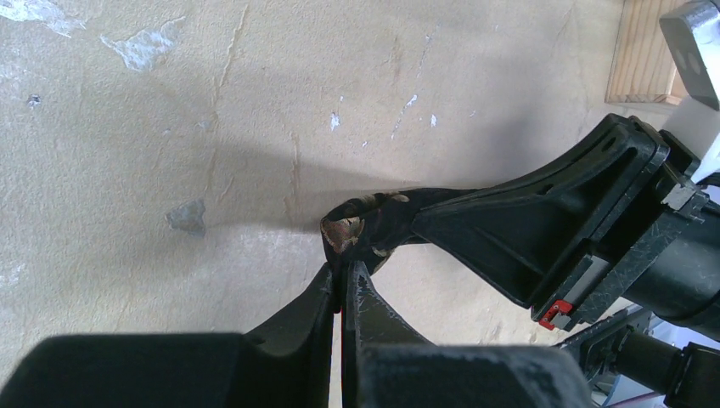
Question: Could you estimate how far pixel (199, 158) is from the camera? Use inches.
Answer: about 6.2 inches

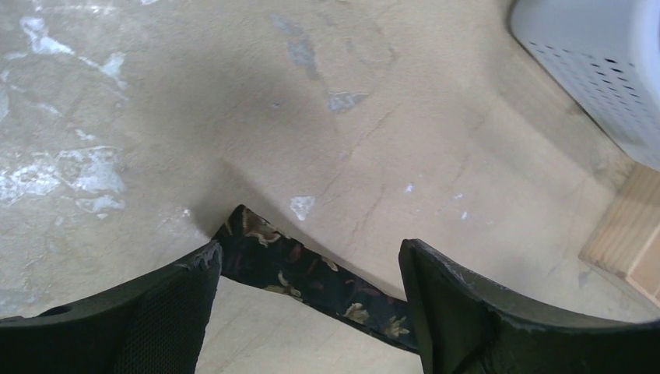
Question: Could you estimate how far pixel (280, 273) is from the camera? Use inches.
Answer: about 8.3 inches

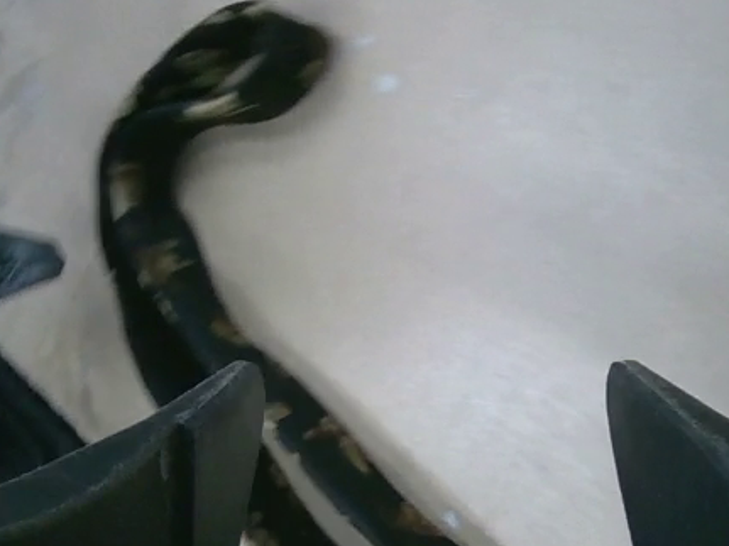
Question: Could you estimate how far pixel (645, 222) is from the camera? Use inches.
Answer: about 8.7 inches

